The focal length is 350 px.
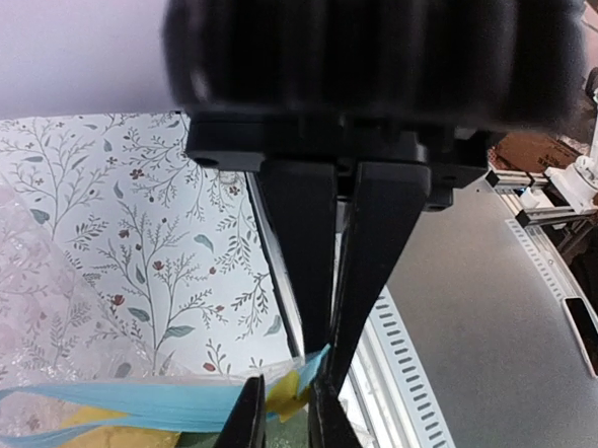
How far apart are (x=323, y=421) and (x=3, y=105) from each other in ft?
2.238

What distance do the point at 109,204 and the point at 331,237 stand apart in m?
0.353

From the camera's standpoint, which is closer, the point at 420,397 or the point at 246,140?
the point at 246,140

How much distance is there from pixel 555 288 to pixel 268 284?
0.503m

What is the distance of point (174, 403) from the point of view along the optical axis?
0.337ft

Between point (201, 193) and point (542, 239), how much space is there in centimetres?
62.9

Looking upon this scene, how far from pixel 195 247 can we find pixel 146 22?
1.193 ft

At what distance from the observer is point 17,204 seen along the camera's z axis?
0.317 m

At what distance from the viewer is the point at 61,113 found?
48.2 centimetres

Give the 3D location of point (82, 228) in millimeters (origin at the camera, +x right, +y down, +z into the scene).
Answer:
(-238, 7, 330)

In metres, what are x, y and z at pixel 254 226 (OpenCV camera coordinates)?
(-0.052, 0.003, 0.403)

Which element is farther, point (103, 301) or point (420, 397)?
point (420, 397)

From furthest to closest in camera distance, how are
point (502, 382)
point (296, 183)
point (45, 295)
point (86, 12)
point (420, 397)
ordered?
point (86, 12) → point (502, 382) → point (420, 397) → point (45, 295) → point (296, 183)

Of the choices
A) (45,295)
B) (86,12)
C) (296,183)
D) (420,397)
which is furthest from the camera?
(86,12)

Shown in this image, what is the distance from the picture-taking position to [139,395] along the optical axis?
104 mm

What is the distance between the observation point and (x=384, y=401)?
0.980 ft

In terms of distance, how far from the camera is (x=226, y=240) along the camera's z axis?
37.7 cm

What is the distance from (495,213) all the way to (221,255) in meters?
0.495

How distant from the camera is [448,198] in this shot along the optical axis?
133 millimetres

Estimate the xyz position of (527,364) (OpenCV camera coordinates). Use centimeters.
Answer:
(30.4, 18.7, 36.5)

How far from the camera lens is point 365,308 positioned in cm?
9.7

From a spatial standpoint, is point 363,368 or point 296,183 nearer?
point 296,183

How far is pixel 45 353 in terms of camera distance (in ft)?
0.770
